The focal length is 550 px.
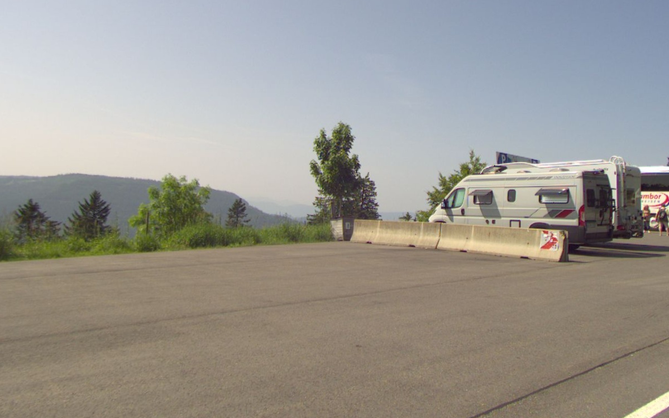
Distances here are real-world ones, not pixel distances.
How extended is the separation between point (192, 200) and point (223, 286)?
16361 millimetres

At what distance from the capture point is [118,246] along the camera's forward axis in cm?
1627

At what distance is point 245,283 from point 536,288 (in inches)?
201

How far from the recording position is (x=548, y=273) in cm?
1171

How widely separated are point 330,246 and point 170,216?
34.6 ft

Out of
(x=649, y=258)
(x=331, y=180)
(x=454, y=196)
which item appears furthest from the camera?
(x=331, y=180)

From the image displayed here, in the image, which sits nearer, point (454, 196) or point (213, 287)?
point (213, 287)

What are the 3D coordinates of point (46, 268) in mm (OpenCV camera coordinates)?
(-6063, 1210, 11719)

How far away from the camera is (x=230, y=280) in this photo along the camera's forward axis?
10032 mm

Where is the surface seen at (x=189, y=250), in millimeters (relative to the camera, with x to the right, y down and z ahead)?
(-4314, 1185, 16561)

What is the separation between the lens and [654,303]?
8291 millimetres

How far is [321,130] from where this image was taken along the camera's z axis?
77.2 feet

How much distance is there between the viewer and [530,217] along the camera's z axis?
17578 millimetres

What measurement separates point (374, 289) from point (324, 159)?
14.5 meters

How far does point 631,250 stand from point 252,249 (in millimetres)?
12081

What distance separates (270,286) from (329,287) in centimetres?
100

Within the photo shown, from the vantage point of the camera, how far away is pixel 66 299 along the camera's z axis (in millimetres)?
8001

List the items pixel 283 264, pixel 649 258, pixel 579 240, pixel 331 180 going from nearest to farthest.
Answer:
pixel 283 264, pixel 649 258, pixel 579 240, pixel 331 180

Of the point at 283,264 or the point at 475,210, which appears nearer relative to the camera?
the point at 283,264

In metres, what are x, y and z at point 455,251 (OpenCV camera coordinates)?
(3.56, 1.21, 16.32)

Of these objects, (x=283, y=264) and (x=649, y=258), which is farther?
(x=649, y=258)

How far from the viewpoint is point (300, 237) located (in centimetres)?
2048

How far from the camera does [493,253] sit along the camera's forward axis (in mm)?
15939
